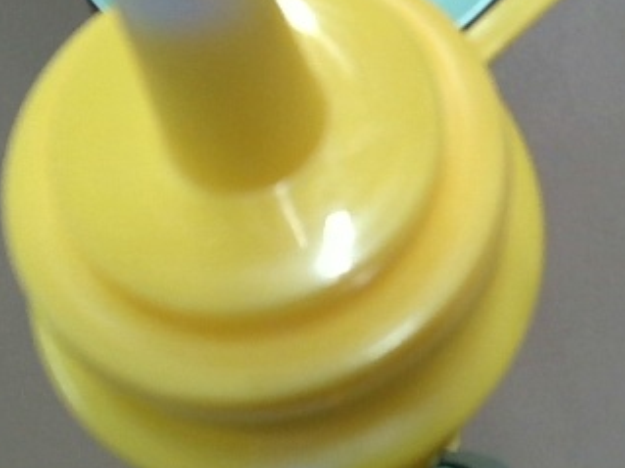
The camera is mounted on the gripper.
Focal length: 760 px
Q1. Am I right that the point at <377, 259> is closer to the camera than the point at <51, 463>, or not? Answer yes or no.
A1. yes

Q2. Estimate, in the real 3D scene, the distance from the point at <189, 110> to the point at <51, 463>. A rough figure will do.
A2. approximately 11 inches

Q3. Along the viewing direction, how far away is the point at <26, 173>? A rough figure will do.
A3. approximately 3 inches

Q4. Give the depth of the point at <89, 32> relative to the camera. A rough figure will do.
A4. approximately 3 inches

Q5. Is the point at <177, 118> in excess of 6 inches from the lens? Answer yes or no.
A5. no

